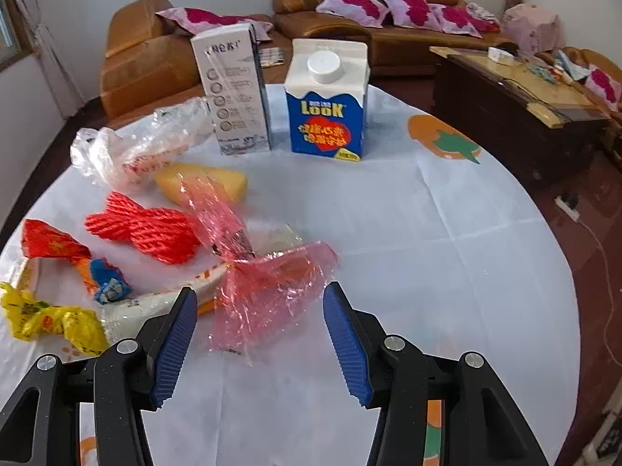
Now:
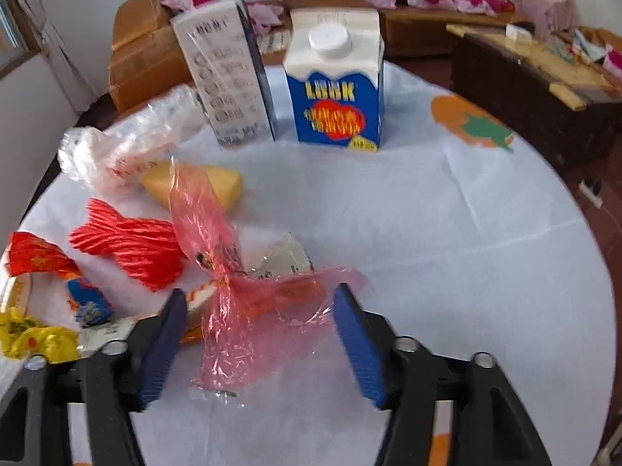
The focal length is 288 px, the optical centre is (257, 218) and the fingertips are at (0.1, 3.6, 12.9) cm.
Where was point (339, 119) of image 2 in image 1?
[328, 132]
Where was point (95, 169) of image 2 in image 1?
[111, 165]
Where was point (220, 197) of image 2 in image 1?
[229, 194]
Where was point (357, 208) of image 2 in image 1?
[343, 206]
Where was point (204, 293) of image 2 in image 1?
[217, 271]
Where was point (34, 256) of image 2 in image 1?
[51, 241]
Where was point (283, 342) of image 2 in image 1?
[285, 309]
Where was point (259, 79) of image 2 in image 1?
[262, 95]
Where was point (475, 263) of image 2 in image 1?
[443, 250]
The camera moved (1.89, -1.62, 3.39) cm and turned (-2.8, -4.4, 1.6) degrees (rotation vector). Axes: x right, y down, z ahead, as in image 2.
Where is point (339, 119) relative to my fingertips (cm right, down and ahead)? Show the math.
Match in image 1: (328, 132)
Lens distortion: too large to triangulate
Depth ~ 21.5 cm
Right of the camera ~ 6.7 cm
Down from the camera ~ -8.0 cm
Offset = (right, down, depth) - fingertips = (6.7, -8.0, 21.5) - (0.1, 3.6, 12.9) = (6.6, -11.6, 8.6) cm
Would the fingertips close on that exact spot? no
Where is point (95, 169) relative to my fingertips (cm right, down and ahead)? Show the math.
Match in image 1: (111, 165)
Lens distortion: too large to triangulate
Depth ~ 21.6 cm
Right of the camera ~ -13.9 cm
Down from the camera ~ -4.2 cm
Offset = (right, down, depth) - fingertips = (-13.9, -4.2, 21.6) - (0.1, 3.6, 12.9) = (-14.0, -7.8, 8.7) cm
Would the fingertips close on that exact spot? no
